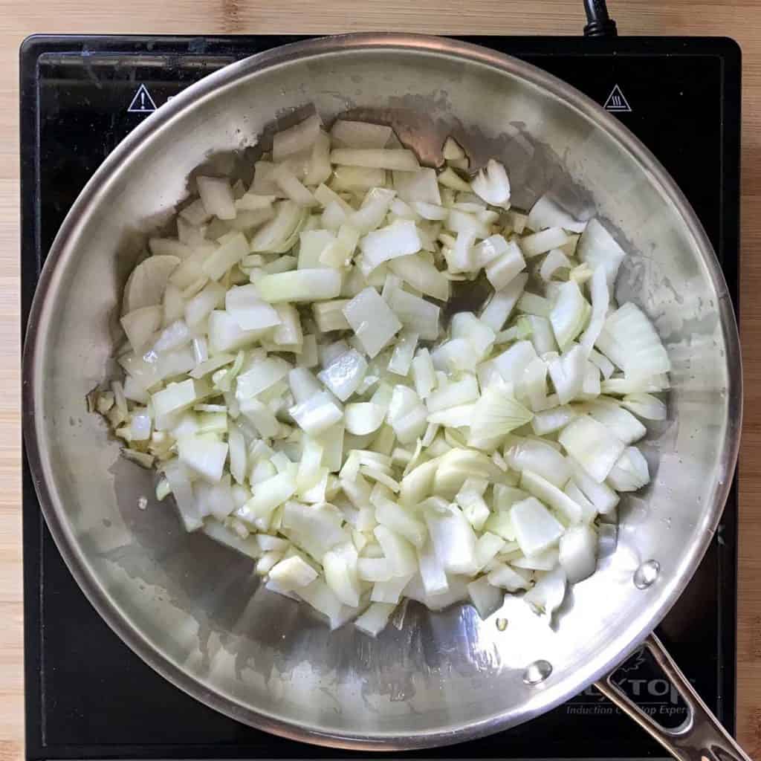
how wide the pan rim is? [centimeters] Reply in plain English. To fit around the pan rim, the fingers should spread 25.9 centimetres.
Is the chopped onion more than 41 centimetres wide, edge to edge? no
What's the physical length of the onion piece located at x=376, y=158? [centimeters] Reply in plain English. The real-world length of the onion piece located at x=376, y=158 comes to approximately 3.5 centimetres.
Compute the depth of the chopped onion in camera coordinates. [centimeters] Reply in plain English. In camera coordinates, the chopped onion has a depth of 48.7 centimetres.
